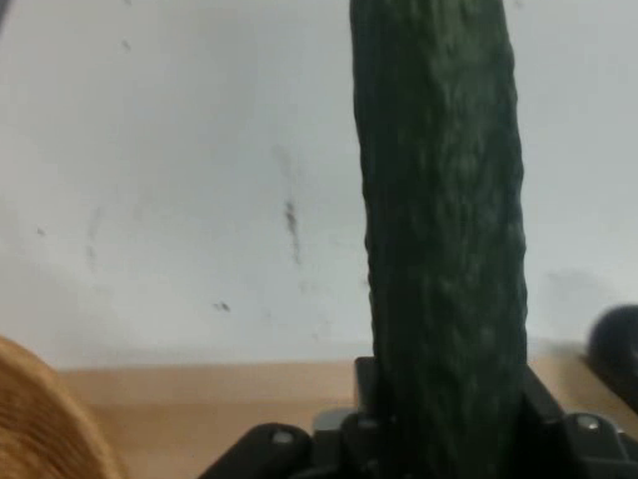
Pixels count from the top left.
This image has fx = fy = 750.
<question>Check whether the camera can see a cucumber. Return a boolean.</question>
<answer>true</answer>
